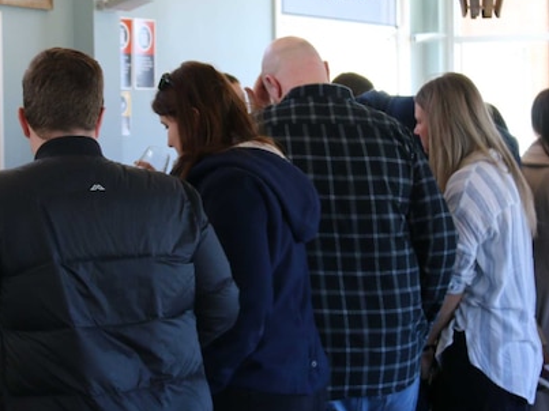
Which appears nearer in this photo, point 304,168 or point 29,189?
point 29,189

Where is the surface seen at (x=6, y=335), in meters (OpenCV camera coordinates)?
(-0.48, 0.23, 2.10)

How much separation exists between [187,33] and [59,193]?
209 inches

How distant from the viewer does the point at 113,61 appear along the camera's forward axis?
655cm

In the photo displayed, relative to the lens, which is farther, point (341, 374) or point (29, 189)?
point (341, 374)

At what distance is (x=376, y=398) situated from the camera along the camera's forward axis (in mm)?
2884

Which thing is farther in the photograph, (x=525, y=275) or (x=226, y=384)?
(x=525, y=275)

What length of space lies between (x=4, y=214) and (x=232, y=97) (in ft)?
2.37

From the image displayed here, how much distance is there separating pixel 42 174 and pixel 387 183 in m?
1.05

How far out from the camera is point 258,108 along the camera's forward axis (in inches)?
145

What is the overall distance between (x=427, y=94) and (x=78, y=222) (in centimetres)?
158

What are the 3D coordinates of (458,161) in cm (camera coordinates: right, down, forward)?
(51, -12, 334)

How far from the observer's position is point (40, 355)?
206 centimetres

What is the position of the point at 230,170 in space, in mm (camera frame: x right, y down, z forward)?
(-91, -73, 2472)

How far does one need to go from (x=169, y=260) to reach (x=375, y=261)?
820 millimetres

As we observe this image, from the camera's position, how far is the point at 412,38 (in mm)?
9619

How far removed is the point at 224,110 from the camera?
8.51 feet

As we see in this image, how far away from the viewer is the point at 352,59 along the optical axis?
9.21 m

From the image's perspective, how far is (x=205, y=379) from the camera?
2294 millimetres

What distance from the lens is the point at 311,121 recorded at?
2.85m

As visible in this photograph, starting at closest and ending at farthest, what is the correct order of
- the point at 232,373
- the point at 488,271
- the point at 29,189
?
the point at 29,189 → the point at 232,373 → the point at 488,271

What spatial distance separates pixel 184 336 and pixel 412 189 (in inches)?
38.5

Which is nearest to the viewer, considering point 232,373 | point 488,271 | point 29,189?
point 29,189
